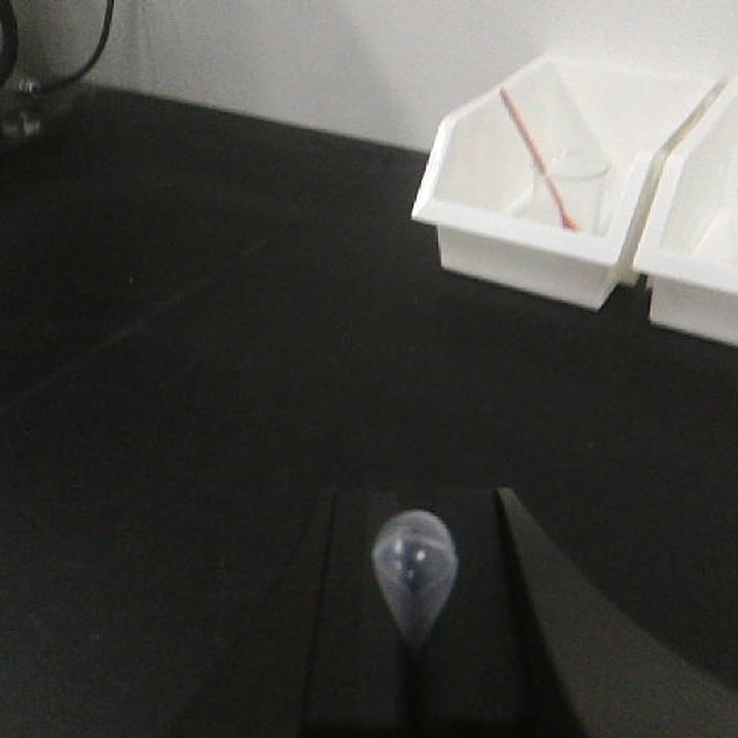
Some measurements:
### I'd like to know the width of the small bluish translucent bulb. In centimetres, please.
1.1 centimeters

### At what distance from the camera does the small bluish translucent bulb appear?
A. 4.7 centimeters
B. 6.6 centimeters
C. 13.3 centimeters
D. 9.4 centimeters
D

